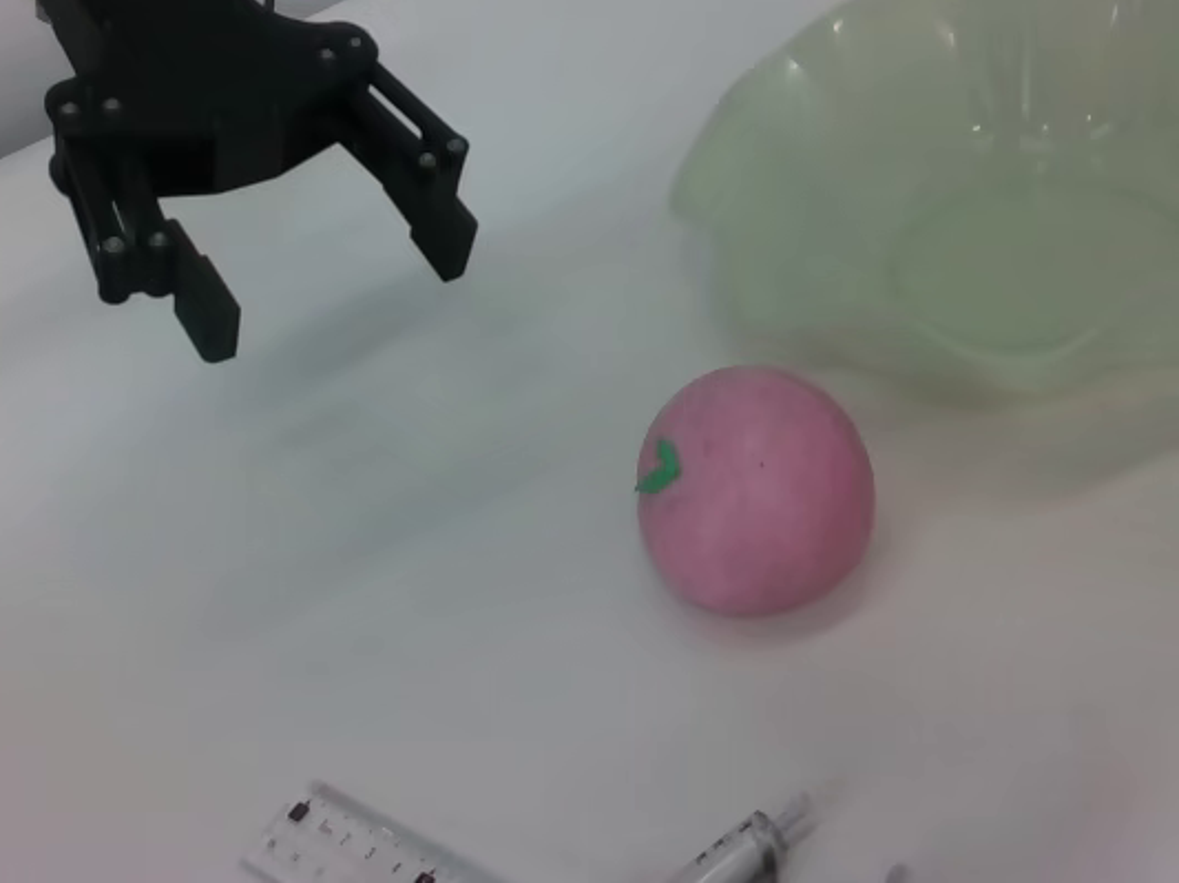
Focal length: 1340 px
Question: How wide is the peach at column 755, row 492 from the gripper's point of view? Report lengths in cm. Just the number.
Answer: 6.2

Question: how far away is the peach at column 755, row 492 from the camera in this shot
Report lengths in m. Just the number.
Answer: 0.339

